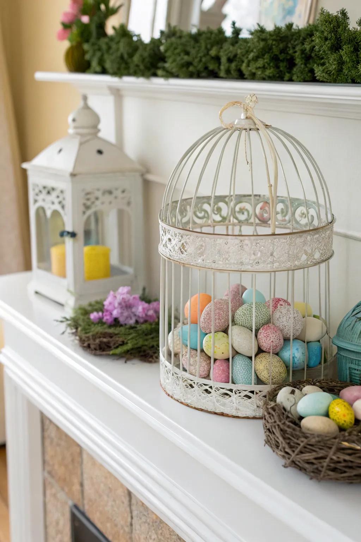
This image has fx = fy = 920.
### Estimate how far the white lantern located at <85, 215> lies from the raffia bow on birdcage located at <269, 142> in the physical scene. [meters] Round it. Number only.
0.5

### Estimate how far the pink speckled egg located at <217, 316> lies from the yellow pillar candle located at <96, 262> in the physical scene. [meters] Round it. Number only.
0.5

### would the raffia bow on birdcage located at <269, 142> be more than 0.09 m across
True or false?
False

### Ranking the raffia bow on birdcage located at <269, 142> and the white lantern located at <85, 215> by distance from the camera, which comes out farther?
white lantern

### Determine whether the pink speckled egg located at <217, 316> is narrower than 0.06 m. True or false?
True

